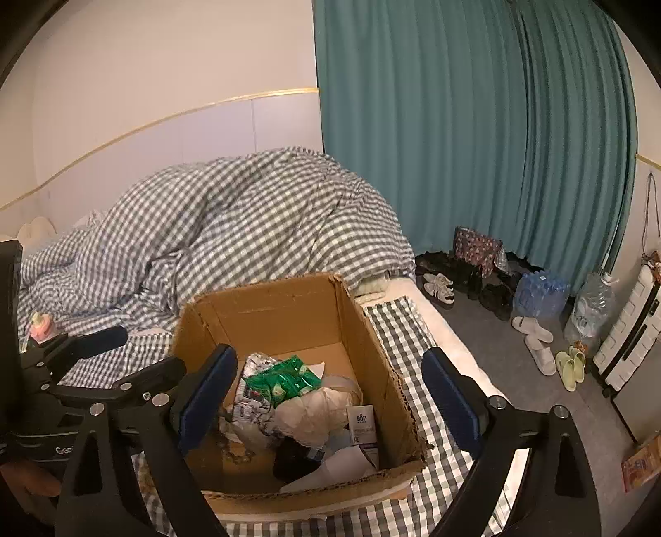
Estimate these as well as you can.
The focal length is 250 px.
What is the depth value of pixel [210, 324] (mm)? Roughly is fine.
349 mm.
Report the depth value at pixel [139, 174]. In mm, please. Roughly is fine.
I'd say 997 mm.
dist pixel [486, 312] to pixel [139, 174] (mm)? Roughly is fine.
Estimated: 2089 mm.
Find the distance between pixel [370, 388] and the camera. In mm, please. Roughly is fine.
That's 274 mm.
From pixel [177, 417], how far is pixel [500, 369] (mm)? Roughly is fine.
Close to 1271 mm.
